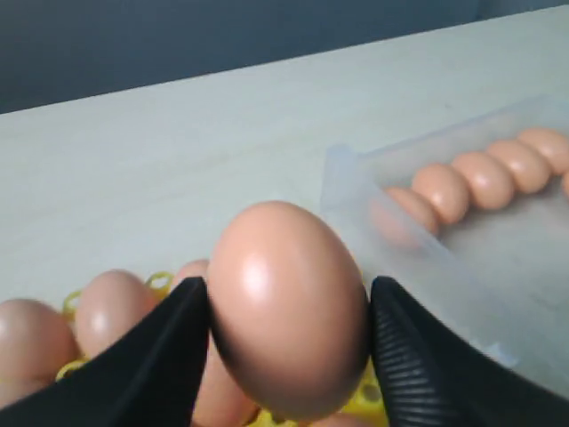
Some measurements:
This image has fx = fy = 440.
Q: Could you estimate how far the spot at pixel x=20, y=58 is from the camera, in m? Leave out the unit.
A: 0.658
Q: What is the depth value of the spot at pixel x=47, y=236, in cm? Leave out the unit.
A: 35.9
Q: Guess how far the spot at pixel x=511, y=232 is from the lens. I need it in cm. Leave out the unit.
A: 36.3
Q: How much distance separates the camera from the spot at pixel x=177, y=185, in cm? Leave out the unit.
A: 40.8
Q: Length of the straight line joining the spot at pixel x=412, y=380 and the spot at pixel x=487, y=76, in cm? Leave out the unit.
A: 57.7
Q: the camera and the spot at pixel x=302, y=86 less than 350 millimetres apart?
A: No.
